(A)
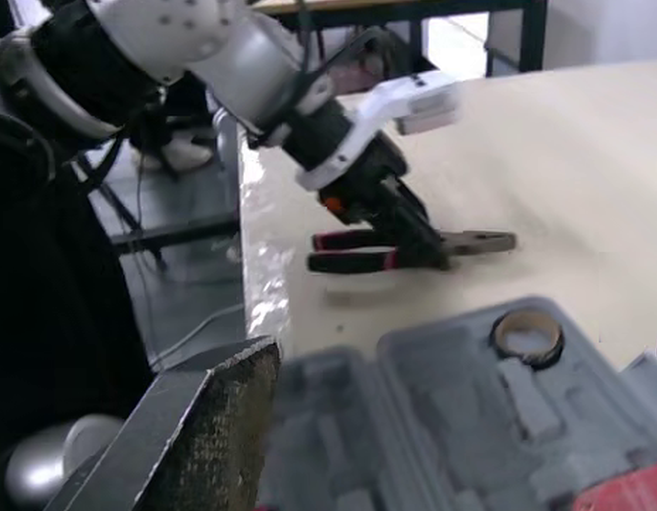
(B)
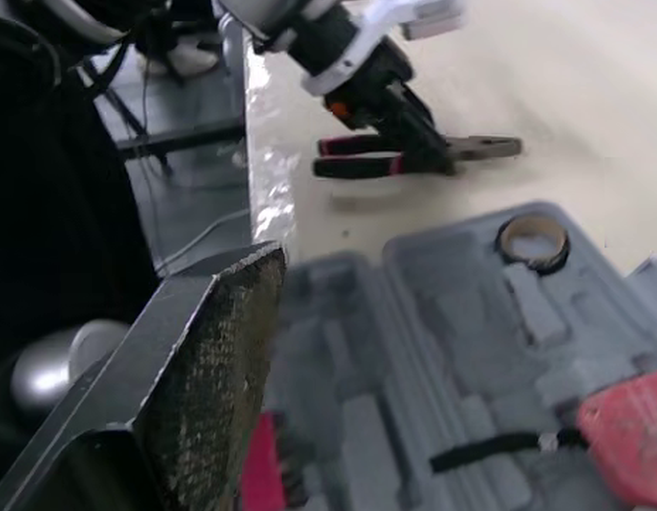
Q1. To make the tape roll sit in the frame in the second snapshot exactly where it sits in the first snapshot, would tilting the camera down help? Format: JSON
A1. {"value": "no"}

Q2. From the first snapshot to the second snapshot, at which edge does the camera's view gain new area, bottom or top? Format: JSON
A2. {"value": "bottom"}

